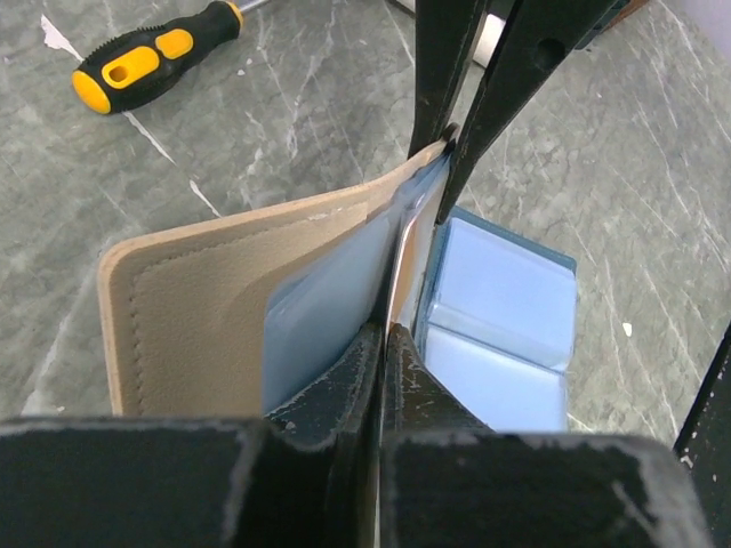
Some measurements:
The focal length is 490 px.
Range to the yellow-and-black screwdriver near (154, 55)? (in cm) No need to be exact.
~25 cm.
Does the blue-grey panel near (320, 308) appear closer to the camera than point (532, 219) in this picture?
Yes.
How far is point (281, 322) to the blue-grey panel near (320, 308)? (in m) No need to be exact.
~0.01 m.
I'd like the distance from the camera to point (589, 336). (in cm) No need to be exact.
~32 cm.
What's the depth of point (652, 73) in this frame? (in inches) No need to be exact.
~18 in.
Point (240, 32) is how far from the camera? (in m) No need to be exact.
~0.31 m.
